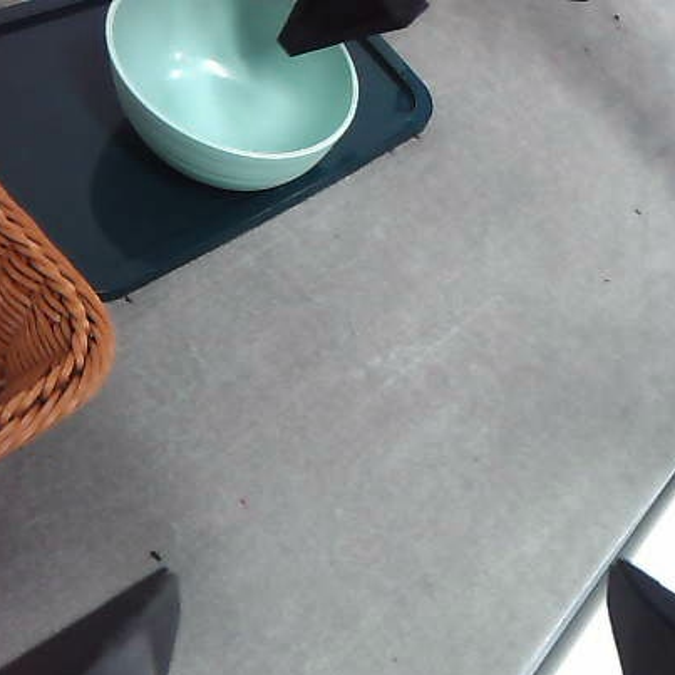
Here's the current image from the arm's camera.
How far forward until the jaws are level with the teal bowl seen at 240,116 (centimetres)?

~34.9 cm

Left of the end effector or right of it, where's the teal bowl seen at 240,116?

left

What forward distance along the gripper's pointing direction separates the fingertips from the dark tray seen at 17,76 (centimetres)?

~31.2 cm

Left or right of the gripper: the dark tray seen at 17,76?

left

